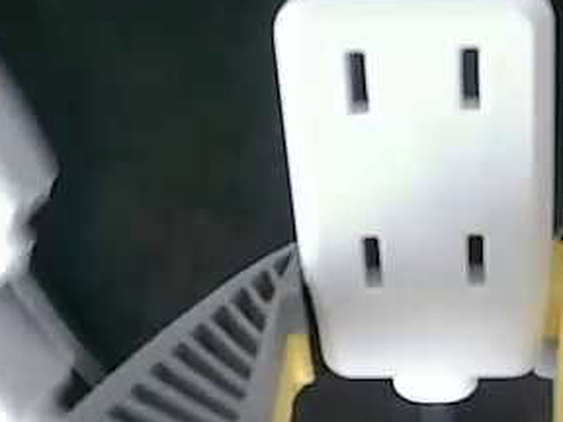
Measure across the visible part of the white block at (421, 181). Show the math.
True span ≈ 3.3 cm
Endpoints: (292, 186), (551, 177)
Span in pixels = √((551 − 292)² + (186 − 177)²) = 259 px
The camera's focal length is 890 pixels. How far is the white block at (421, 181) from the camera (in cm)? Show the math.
Distance from the camera = focal length × true span ÷ span in pixels = 890 × 3.3 ÷ 259 = 11.3 cm
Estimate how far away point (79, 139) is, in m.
0.180
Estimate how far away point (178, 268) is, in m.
0.183
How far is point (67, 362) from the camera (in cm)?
19.1
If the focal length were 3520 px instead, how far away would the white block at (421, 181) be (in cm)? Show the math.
Distance from the camera = focal length × true span ÷ span in pixels = 3520 × 3.3 ÷ 259 = 44.8 cm
